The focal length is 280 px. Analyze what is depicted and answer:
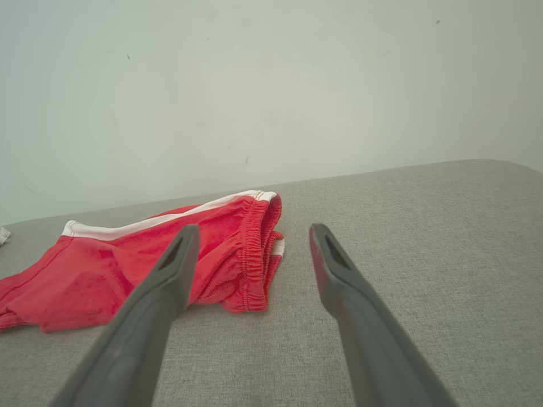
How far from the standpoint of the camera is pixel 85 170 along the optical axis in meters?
0.63

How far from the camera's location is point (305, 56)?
512 millimetres

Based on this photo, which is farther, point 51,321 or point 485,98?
point 485,98

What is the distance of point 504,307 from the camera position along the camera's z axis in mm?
190

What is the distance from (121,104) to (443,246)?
0.61 meters

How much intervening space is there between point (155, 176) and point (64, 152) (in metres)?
0.21

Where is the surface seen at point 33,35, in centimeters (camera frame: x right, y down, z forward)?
(-45.5, -32.3, 52.3)

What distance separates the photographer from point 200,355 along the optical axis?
194 mm

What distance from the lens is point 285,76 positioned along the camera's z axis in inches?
20.74

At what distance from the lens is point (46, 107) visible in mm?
578

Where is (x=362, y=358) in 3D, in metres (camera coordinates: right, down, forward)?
(0.021, 0.036, 0.061)

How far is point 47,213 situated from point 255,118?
590 millimetres

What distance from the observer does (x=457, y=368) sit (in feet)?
0.53

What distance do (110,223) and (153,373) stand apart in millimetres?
408

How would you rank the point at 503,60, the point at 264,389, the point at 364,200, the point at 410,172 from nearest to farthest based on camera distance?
the point at 264,389 < the point at 364,200 < the point at 410,172 < the point at 503,60

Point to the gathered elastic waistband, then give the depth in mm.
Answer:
(250, 255), 201 mm

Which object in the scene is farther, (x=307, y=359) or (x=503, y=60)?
(x=503, y=60)

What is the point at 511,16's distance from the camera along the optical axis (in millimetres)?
461
